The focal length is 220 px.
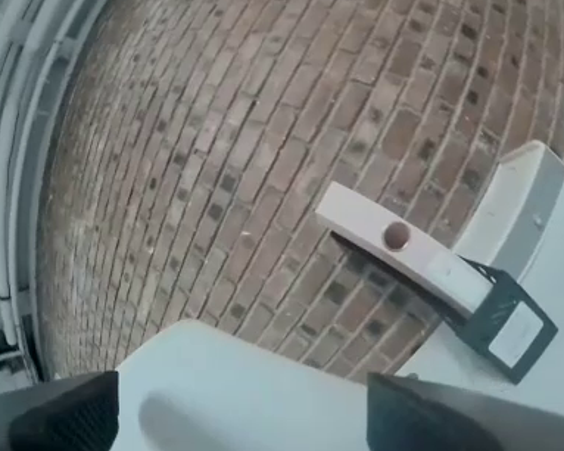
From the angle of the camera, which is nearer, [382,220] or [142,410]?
[142,410]

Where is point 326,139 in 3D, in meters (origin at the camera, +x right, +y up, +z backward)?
(0.096, 0.183, -0.479)

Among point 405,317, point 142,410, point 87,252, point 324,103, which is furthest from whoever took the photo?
point 87,252

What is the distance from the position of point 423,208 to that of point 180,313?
670 mm

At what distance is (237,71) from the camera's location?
0.530m

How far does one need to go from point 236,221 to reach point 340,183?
0.821ft

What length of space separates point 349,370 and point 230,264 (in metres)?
0.390

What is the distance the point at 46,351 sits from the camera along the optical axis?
97.8 centimetres

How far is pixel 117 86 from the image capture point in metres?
0.655

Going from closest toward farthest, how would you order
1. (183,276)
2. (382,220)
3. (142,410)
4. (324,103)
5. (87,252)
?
(142,410), (382,220), (324,103), (183,276), (87,252)

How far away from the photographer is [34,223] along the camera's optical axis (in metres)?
0.873

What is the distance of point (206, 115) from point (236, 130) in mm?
104

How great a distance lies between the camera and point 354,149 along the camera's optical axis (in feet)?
1.525

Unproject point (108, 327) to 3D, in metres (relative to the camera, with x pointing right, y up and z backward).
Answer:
(-0.720, -0.409, -0.684)

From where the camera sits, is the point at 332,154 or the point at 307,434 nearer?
the point at 307,434

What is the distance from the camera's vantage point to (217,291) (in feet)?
1.787

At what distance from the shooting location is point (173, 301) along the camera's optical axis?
0.585m

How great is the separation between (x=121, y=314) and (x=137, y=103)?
76.5 centimetres

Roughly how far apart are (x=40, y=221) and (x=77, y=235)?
53.6 cm

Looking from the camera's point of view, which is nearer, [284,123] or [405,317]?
[405,317]

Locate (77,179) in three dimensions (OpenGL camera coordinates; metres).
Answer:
(-0.855, 0.245, -0.722)

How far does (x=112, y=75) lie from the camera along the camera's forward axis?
66.6cm

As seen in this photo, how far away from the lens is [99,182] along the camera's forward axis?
0.675 m
